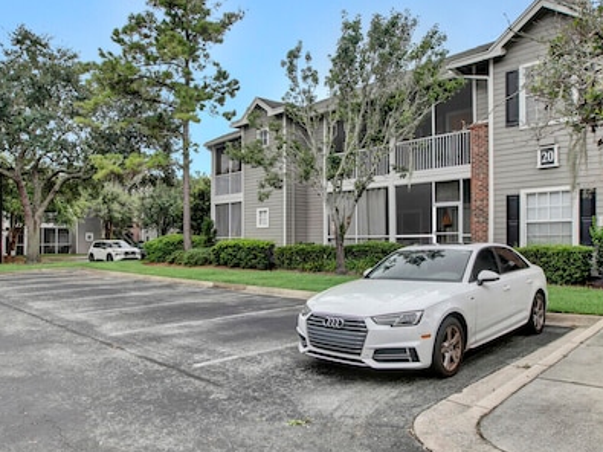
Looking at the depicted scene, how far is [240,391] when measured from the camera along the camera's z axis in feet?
16.5

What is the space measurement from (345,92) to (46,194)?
33.4 metres

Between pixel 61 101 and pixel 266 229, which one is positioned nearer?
pixel 266 229

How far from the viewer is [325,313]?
5.44 metres

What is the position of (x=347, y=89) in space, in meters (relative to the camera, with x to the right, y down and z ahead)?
(1.42, -4.13, 15.17)

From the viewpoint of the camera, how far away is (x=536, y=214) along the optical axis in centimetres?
1400

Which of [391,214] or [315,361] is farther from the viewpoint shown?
[391,214]

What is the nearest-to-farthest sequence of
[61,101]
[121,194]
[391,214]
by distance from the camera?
[391,214]
[61,101]
[121,194]

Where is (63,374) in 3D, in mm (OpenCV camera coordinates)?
(-2774, 1750, 5885)

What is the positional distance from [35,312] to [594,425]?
1107 cm

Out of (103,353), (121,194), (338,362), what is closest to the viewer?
(338,362)

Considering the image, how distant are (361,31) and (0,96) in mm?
28211

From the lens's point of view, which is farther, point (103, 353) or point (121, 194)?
point (121, 194)

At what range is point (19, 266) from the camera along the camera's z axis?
98.2 feet

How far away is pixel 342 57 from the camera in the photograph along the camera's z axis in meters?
14.8

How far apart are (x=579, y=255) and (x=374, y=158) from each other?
20.8ft

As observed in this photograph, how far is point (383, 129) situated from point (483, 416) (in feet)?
39.8

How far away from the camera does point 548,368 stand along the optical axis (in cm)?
524

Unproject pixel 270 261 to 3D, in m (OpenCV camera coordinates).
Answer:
(-1.24, 1.52, 20.70)

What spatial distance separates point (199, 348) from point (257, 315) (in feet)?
9.57

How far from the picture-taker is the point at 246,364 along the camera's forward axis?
242 inches

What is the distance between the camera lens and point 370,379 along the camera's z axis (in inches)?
210

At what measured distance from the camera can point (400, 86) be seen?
14884 millimetres
